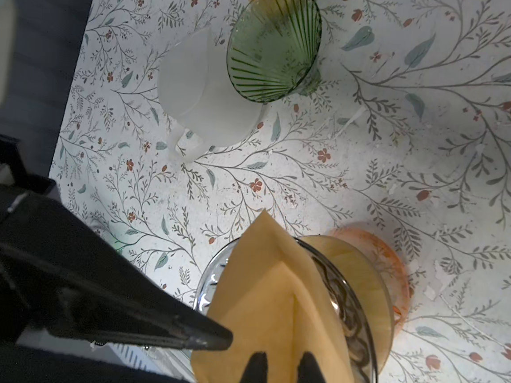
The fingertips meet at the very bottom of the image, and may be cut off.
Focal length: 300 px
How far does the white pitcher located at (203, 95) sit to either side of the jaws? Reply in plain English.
My estimate is 7.3cm to the left.
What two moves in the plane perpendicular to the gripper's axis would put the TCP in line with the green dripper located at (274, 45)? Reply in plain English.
Move the gripper 0.5cm to the left and 8.1cm up.
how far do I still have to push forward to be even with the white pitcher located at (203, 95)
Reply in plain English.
The white pitcher located at (203, 95) is 23.9cm ahead.
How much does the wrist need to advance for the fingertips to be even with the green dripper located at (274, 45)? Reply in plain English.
27.5cm ahead.
